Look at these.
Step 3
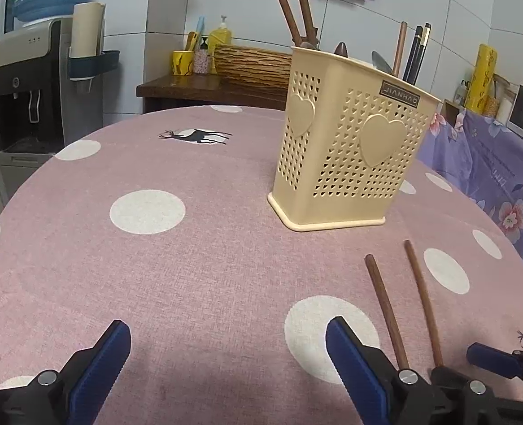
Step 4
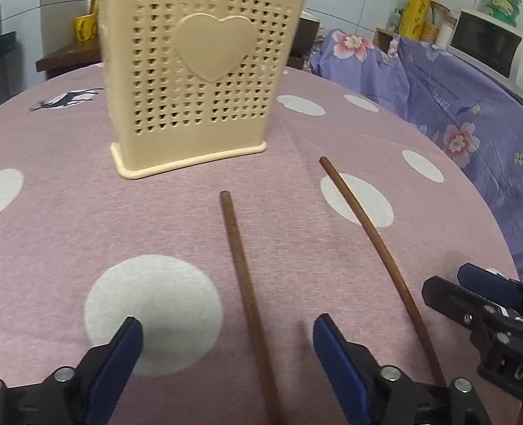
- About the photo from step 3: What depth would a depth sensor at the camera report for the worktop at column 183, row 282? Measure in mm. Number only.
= 177
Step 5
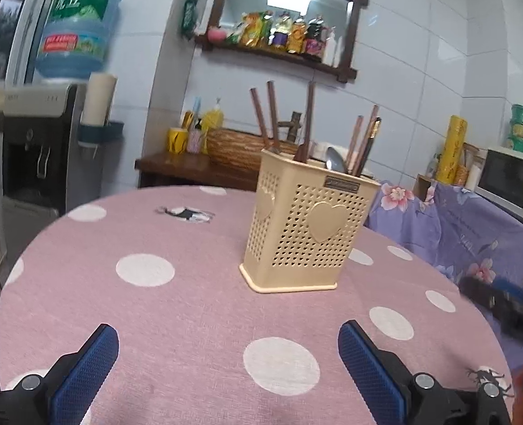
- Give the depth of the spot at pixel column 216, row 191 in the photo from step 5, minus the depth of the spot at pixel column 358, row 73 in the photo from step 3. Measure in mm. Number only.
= 507
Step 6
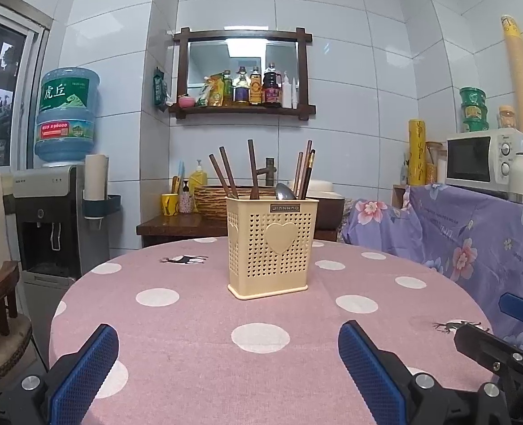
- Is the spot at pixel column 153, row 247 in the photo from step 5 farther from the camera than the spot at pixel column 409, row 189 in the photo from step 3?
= no
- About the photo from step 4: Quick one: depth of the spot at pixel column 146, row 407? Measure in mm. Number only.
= 87
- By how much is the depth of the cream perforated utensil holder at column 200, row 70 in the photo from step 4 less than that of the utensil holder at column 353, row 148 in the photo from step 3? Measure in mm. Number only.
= 52
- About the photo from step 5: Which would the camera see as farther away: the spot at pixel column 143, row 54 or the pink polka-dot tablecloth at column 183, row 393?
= spot at pixel column 143, row 54
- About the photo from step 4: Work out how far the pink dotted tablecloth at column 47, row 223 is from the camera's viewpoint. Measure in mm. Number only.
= 143
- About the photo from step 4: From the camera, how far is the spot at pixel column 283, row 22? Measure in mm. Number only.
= 163
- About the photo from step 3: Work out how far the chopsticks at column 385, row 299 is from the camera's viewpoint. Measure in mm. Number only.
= 195
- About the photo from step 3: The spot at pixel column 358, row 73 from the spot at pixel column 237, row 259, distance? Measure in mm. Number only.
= 166
